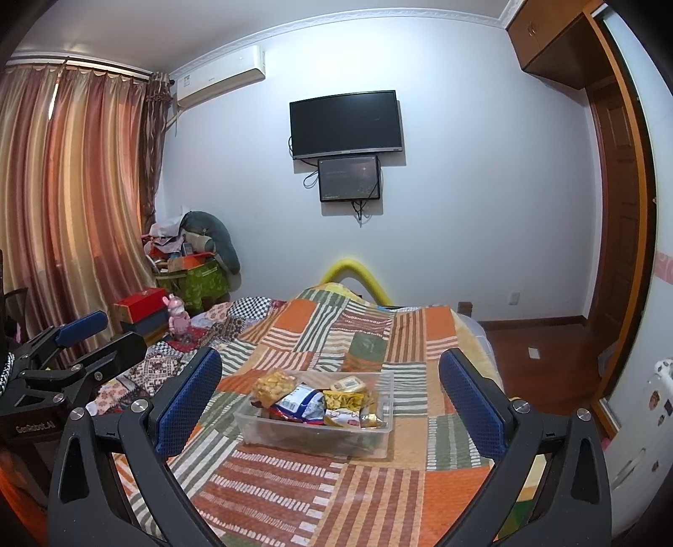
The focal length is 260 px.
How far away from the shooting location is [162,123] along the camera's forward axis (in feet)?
5.561

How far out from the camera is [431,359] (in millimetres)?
670

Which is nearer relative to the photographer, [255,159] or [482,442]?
[482,442]

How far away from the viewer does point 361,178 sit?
5.062ft

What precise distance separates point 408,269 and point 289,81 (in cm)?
163.1

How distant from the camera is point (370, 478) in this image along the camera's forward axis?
28.8 cm

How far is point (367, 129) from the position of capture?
1443 millimetres

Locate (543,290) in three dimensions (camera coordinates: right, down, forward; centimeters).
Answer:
(166.5, 8.4, 150.6)

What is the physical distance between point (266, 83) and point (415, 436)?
86.48 inches

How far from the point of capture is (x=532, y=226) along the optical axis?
1.403 metres

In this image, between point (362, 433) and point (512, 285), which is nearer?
point (362, 433)

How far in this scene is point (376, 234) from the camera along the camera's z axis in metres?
1.701

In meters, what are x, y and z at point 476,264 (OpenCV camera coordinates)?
(1.027, -0.103, 1.594)

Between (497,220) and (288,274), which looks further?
(288,274)

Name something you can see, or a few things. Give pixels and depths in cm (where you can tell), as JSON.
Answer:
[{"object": "yellow packet", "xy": [343, 398], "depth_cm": 37.8}, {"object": "striped patchwork quilt", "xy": [295, 492], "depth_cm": 26.9}, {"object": "orange puffed-snack bag", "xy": [274, 384], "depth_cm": 38.3}, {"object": "clear plastic bin", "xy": [379, 438]}, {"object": "television", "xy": [346, 124], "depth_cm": 146.2}, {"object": "pink toy", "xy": [177, 322], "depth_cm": 111.8}]

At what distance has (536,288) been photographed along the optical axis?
1518 mm

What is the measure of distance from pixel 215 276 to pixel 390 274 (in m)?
1.292

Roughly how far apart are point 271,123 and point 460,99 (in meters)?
1.352
